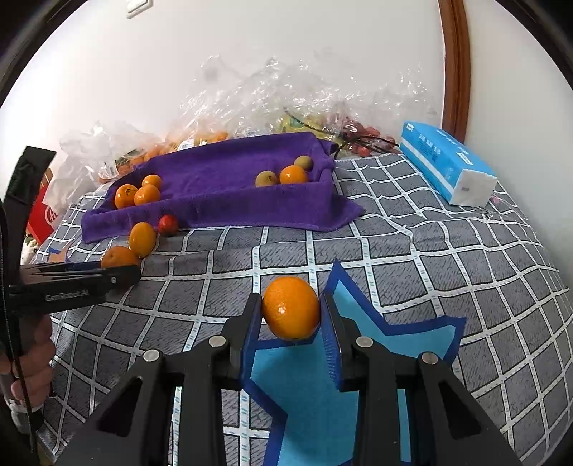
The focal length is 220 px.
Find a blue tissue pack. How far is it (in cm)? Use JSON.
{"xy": [454, 170], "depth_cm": 19.8}
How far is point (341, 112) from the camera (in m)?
0.338
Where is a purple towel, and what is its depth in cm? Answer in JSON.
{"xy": [192, 198], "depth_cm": 21.3}
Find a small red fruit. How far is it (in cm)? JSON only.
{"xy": [168, 225], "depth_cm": 21.0}
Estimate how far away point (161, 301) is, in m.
0.157
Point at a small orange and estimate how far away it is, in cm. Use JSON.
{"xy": [291, 308], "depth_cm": 10.3}
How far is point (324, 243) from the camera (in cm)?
17.2
